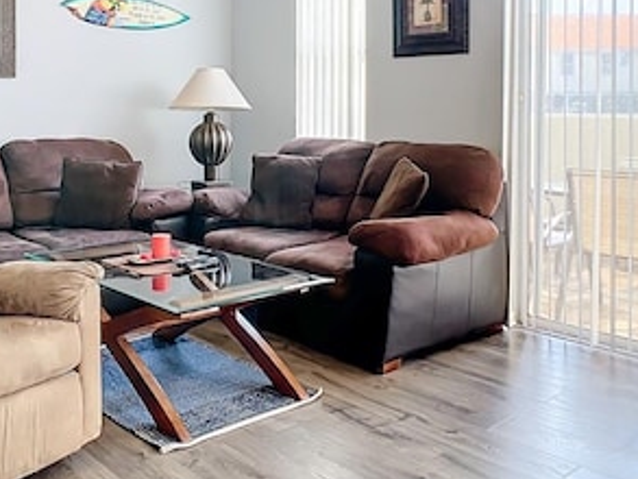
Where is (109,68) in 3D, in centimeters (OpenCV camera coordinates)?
(-143, -118, 470)

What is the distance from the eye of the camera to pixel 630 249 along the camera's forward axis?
10.9 ft

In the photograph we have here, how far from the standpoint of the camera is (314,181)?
13.4 feet

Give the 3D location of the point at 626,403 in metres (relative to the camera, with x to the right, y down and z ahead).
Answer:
(1.16, 0.60, 2.87)

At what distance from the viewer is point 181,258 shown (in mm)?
3054

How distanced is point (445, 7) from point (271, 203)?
4.88ft

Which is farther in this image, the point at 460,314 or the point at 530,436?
the point at 460,314

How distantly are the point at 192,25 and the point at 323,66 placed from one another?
3.69 feet

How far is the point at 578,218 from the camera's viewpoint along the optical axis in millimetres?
3488

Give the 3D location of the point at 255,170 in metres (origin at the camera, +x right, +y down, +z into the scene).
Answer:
(-0.38, -0.42, 4.22)

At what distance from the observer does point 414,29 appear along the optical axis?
4034 mm

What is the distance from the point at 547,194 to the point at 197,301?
1983mm

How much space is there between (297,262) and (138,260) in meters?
0.73

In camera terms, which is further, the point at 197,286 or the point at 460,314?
the point at 460,314

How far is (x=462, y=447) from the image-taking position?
2.52 m

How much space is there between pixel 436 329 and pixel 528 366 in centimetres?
42

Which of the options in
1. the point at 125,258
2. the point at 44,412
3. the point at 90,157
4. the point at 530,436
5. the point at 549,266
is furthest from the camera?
the point at 90,157

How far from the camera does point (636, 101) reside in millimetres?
3199

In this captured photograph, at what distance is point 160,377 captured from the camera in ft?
10.2

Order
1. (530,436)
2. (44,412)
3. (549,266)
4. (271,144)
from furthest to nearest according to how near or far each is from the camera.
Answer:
(271,144) > (549,266) > (530,436) > (44,412)

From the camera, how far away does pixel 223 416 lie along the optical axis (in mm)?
2719

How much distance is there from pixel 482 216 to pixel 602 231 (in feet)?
1.79
